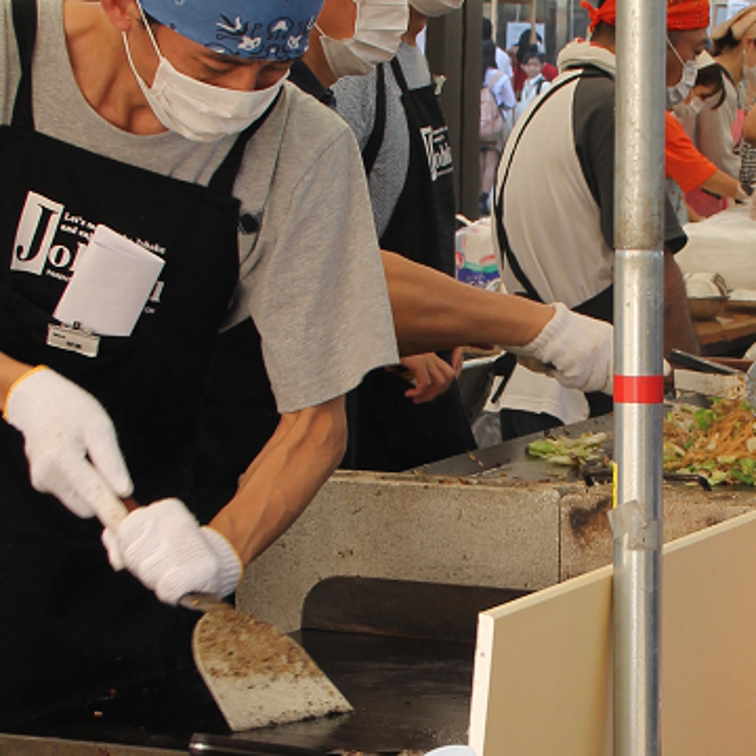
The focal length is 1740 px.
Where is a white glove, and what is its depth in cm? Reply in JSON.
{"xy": [68, 442], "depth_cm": 171.2}
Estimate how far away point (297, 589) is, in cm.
213.0
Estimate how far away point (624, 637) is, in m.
1.392
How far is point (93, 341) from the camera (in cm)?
183.7
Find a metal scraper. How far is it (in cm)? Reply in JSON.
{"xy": [250, 662], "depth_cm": 165.4}
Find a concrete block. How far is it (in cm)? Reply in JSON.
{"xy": [410, 538], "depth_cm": 208.0}
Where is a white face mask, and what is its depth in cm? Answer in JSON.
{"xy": [200, 101], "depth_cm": 177.4}
